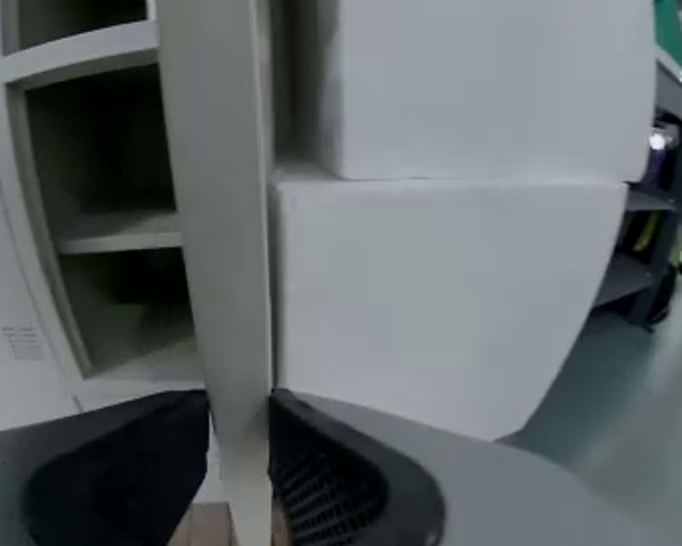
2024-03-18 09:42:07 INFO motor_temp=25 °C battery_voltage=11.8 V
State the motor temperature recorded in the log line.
The recorded motor temperature is 25 °C.
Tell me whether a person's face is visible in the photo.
No, there isn't one.
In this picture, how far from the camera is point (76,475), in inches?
1.6 inches
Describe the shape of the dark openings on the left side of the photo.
They are roughly rectangular, with edges that look slightly curved in this view.
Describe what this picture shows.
A gripper with two dark fingers is in front of a pale upright panel, with open shelf compartments on the left, large white block-like objects on the right, and a greyish-green floor beyond.
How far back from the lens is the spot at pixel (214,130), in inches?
2.5 inches
